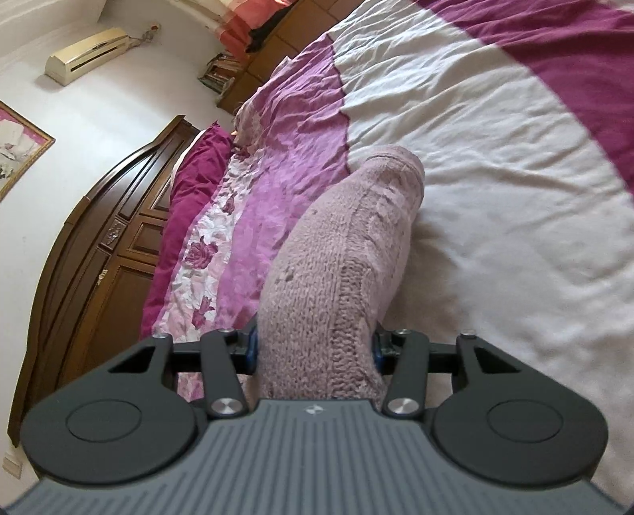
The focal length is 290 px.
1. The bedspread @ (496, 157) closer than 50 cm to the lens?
Yes
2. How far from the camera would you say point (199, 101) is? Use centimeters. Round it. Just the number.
211
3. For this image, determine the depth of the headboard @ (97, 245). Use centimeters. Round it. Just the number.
111
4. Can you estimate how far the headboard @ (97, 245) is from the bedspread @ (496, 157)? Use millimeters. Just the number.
1474
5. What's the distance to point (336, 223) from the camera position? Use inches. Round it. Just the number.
6
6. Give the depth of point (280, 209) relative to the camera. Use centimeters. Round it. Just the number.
60
